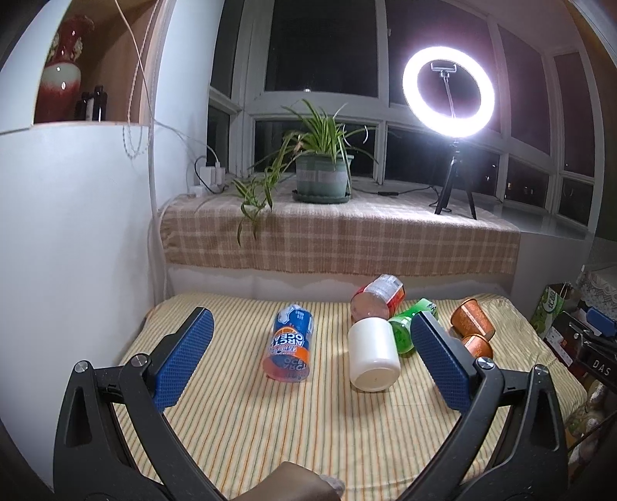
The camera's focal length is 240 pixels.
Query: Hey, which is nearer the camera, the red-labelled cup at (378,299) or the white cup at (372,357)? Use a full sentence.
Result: In the comparison between the red-labelled cup at (378,299) and the white cup at (372,357), the closer to the camera is the white cup.
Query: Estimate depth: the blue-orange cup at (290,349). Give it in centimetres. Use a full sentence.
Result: The camera sees the blue-orange cup at (290,349) at a depth of 29.4 centimetres.
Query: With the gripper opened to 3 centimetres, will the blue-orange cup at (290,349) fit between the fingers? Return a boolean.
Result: false
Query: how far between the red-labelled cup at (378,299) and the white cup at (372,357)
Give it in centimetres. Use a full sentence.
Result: The straight-line distance between the red-labelled cup at (378,299) and the white cup at (372,357) is 13.3 centimetres.
